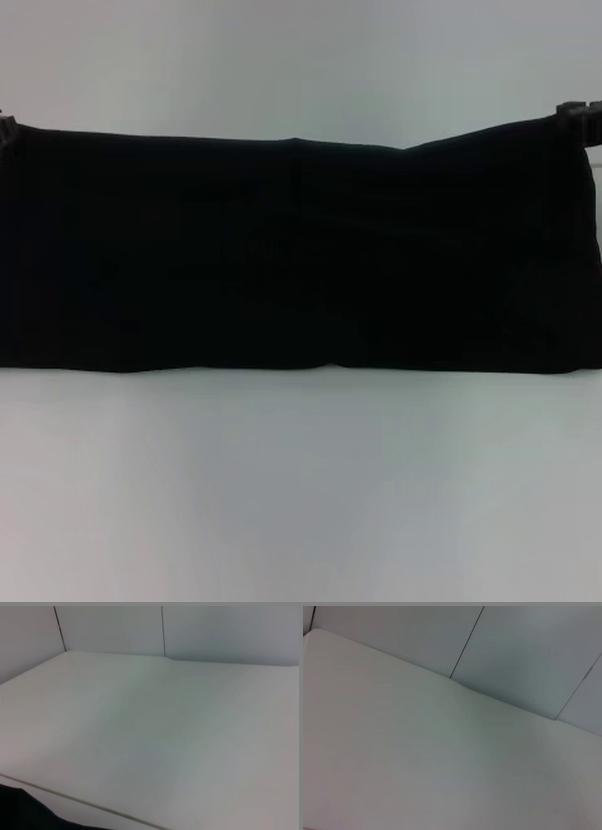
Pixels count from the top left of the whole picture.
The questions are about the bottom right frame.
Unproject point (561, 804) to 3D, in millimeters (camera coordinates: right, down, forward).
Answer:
(204, 155, 524)

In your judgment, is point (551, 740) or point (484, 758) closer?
point (484, 758)

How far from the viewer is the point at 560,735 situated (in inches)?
33.19

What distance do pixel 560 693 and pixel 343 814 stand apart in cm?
77.7

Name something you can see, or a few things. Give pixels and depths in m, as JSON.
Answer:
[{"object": "grey panelled wall", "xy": [527, 657], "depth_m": 0.834}]

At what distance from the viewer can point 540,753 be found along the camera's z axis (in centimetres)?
66.9

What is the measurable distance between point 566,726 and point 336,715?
742 mm

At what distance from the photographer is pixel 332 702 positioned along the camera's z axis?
47.9cm

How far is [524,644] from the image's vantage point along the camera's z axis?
2.670ft

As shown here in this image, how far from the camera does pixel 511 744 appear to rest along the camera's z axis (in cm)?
64.6

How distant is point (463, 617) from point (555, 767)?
443 mm

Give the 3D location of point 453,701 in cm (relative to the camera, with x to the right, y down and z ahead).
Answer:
(1.1, -4.4, 70.5)

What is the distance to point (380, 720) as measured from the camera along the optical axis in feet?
1.630

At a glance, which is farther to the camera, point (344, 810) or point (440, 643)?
point (440, 643)

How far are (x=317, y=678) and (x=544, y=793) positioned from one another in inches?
18.28

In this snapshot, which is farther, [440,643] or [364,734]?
[440,643]

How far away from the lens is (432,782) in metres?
0.419

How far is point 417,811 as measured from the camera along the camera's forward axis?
1.181ft
